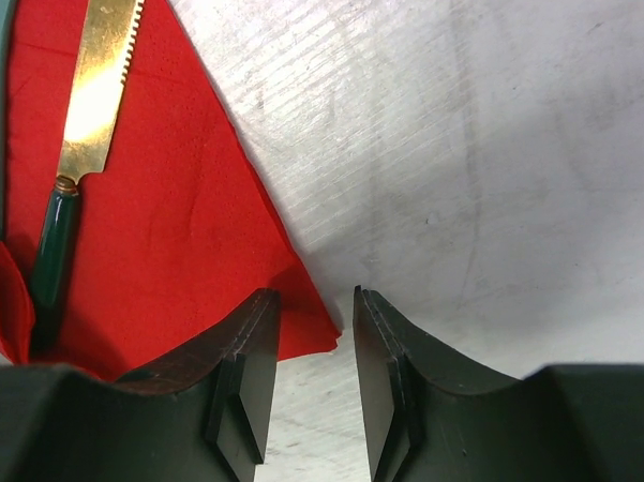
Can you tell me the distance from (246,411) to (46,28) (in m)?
0.135

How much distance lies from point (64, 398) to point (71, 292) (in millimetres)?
165

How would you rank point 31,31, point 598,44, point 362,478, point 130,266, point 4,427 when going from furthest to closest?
point 362,478, point 130,266, point 31,31, point 598,44, point 4,427

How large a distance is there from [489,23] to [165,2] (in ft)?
0.302

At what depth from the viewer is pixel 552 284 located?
0.135m

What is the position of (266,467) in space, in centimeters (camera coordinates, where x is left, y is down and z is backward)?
(2.6, 10.7, -19.7)

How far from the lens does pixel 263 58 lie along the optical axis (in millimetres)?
125

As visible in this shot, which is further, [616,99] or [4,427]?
[616,99]

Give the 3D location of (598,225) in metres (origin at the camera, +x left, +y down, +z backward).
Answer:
(-0.082, -0.005, -0.125)

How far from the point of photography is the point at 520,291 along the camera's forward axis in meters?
0.138

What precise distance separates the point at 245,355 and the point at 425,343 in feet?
0.128

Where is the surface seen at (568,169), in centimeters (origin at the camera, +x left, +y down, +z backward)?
(-7.1, -2.0, -12.1)

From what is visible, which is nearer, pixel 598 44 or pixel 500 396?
pixel 500 396

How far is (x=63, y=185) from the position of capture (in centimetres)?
14.9

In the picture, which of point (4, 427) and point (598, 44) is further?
point (598, 44)

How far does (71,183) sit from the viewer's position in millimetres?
150

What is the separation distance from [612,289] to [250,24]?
5.40 inches

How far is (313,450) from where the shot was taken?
0.610 feet

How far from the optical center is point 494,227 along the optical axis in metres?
0.132

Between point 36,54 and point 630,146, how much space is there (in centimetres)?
18.4

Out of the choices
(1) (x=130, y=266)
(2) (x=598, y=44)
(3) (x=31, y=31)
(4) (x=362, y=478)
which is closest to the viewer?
(2) (x=598, y=44)

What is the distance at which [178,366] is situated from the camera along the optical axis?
78mm

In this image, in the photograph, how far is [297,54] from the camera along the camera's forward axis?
0.122 m
